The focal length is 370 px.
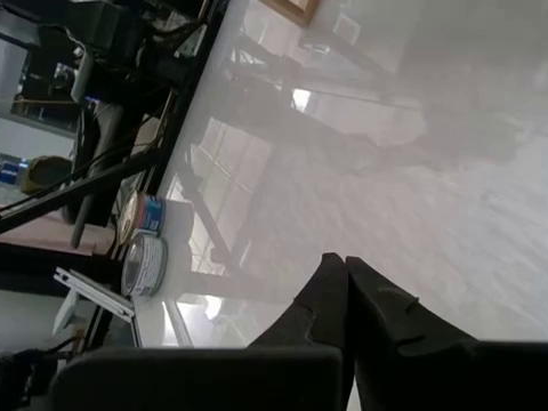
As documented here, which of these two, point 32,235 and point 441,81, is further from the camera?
point 32,235

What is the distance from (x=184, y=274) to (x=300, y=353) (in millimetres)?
435

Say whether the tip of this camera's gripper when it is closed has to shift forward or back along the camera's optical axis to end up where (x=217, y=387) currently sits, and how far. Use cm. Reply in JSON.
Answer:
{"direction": "back", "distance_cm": 7.2}

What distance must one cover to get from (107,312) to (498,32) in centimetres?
70.5

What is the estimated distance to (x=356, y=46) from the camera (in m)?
0.28

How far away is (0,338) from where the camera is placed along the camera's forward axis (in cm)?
284.3

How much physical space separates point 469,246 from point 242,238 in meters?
0.22

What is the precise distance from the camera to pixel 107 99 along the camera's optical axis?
2.881 feet

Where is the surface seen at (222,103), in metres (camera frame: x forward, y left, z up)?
(0.493, 0.067, 0.134)

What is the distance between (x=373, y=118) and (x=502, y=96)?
0.09 metres

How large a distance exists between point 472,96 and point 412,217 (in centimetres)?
7.0

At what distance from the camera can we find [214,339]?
349 millimetres

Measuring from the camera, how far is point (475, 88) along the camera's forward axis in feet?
0.59

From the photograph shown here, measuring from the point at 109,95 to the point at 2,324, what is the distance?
9.179 feet

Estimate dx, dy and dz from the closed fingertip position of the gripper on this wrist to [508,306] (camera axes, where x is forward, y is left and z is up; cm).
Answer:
(3.6, -7.7, -2.3)

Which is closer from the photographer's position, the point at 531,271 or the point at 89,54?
the point at 531,271

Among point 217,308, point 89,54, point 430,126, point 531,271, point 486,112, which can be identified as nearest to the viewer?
point 531,271

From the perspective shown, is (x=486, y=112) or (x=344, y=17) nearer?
(x=486, y=112)

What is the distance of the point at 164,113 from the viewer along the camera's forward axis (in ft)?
2.21

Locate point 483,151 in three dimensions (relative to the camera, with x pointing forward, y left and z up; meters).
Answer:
(0.169, -0.102, 0.026)

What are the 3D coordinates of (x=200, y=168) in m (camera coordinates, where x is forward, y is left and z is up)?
(0.496, 0.095, 0.049)

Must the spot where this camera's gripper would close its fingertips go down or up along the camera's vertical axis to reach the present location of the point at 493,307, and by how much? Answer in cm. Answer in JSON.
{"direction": "down", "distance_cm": 2.5}

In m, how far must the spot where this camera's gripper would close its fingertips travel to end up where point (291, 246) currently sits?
0.17

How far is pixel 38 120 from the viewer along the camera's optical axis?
3.47 meters

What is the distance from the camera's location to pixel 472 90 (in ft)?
0.60

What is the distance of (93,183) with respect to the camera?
607mm

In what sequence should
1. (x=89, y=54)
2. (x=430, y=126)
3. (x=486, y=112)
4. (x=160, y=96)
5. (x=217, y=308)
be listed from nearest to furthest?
(x=486, y=112) → (x=430, y=126) → (x=217, y=308) → (x=89, y=54) → (x=160, y=96)
